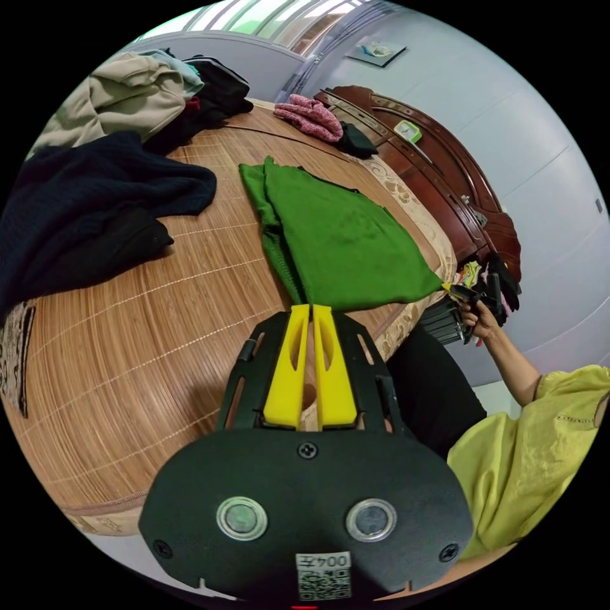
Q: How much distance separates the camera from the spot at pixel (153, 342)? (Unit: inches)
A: 5.0
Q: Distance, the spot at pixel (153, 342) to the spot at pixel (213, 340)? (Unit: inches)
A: 2.4
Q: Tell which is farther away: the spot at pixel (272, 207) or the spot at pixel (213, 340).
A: spot at pixel (272, 207)
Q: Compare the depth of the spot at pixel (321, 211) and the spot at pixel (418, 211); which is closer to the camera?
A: spot at pixel (321, 211)
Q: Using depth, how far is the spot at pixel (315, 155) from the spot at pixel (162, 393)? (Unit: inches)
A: 31.1
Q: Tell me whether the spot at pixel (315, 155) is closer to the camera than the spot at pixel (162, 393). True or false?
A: false
